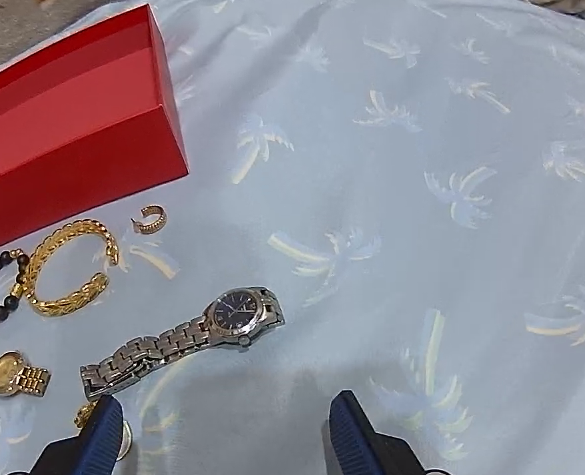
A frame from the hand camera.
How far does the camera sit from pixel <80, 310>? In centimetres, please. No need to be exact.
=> Depth: 18 cm.
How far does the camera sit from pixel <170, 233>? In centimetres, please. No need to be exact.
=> Depth: 20 cm.
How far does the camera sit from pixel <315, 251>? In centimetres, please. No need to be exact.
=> Depth: 18 cm.
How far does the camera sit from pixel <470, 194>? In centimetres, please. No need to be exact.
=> Depth: 20 cm.
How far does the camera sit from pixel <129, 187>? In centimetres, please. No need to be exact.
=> Depth: 22 cm.
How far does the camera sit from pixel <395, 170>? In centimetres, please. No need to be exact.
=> Depth: 22 cm.
